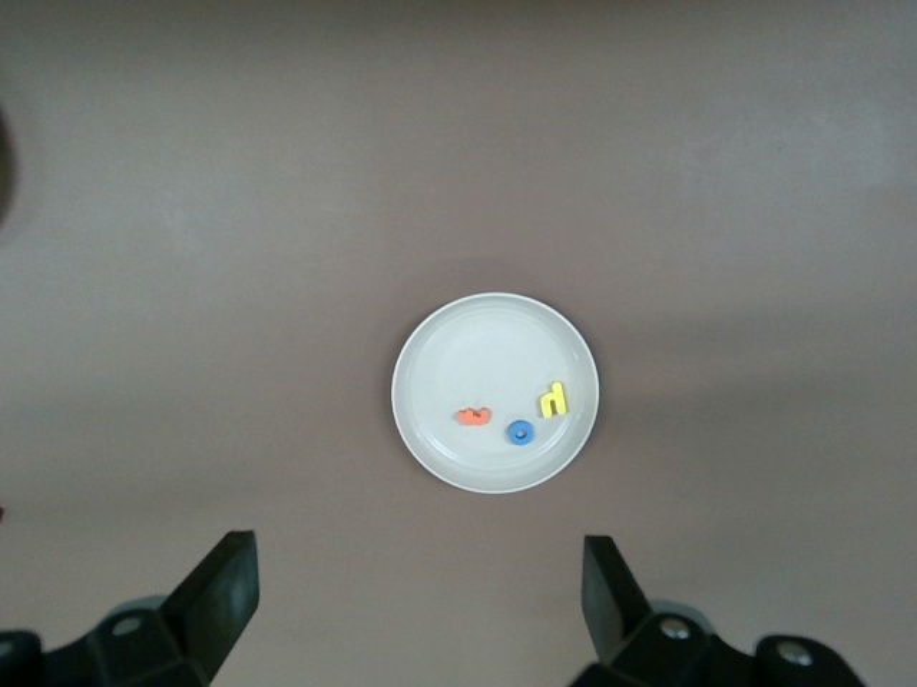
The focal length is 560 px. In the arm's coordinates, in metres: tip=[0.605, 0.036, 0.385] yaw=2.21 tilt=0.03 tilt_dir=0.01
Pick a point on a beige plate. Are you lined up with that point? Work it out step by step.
Beige plate: pixel (460, 358)
Where the gripper would land: (454, 351)
Error right in the image ≈ 0.006 m
Error up in the image ≈ -0.007 m
Image right, in the arm's axes = (cos(yaw), sin(yaw)) = (cos(2.21), sin(2.21)) = (-0.597, 0.803)
Image up, in the arm's axes = (-sin(yaw), cos(yaw)) = (-0.803, -0.597)
Move = error right × image right + error up × image up = 0.006 × (-0.597, 0.803) + (-0.007) × (-0.803, -0.597) = (0.002, 0.009) m
Target = tip + move = (0.605, 0.036) + (0.002, 0.009) = (0.607, 0.045) m
Distance to move = √(0.002² + 0.009²) = 0.009 m
Lined up (within 0.02 m)? 0.009 < 0.02, so yes
